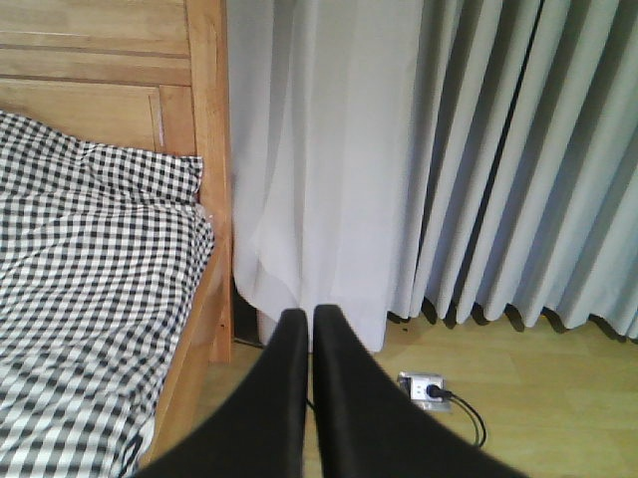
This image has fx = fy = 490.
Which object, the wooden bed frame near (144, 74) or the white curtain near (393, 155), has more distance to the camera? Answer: white curtain
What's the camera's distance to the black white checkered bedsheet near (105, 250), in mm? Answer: 832
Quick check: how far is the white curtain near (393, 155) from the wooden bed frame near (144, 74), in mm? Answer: 554
